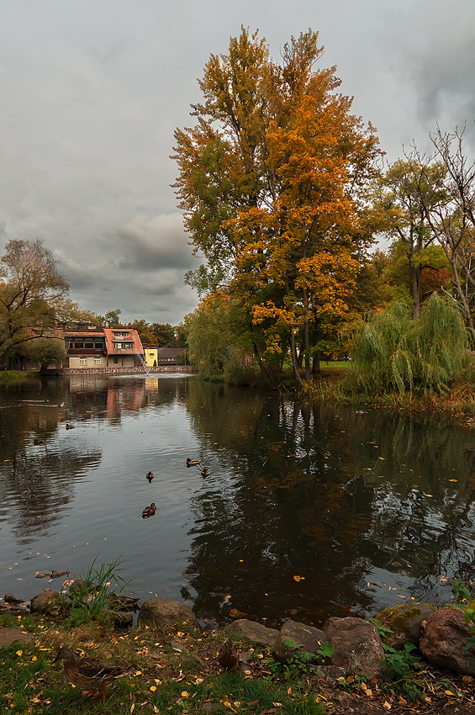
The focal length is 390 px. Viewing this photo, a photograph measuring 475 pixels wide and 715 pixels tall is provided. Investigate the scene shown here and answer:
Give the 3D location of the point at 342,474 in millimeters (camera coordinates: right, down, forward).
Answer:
(2729, 3045, 10062)

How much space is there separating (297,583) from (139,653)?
2470 mm

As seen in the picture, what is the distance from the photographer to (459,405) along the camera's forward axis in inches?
707

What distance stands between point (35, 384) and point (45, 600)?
43246 millimetres

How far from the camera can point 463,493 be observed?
8.61 m

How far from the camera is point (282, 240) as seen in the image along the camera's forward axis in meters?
24.8

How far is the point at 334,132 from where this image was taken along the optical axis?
24.0 meters

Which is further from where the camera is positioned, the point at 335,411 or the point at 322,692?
the point at 335,411

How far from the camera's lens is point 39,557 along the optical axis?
6.10 metres

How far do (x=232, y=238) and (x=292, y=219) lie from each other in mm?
4953

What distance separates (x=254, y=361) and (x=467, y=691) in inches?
1383

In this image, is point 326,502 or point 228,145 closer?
point 326,502

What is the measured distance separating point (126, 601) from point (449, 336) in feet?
62.3

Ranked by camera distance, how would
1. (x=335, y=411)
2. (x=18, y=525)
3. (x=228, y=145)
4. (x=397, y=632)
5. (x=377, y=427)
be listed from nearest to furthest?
(x=397, y=632) < (x=18, y=525) < (x=377, y=427) < (x=335, y=411) < (x=228, y=145)

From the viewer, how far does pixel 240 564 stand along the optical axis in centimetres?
592

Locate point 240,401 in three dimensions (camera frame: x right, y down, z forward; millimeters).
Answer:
(229, 3006, 26391)

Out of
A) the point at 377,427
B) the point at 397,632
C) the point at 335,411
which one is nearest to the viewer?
the point at 397,632

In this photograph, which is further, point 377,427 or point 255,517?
point 377,427

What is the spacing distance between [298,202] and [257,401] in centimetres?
1316

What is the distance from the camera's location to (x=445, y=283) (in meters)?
34.4

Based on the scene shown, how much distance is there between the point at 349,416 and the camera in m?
18.5

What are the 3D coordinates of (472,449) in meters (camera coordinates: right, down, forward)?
(7.39, 2.90, 12.20)

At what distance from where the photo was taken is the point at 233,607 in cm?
490
